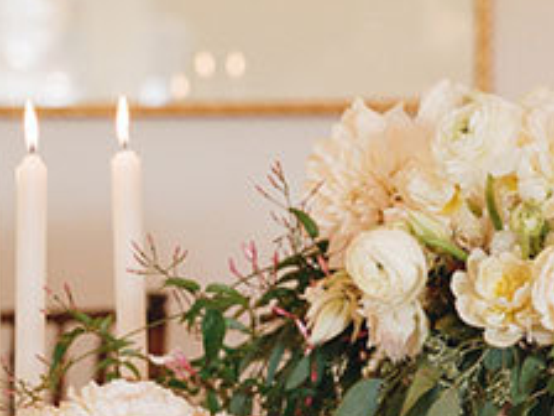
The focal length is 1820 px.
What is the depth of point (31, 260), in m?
1.628
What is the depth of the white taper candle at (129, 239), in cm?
164.6
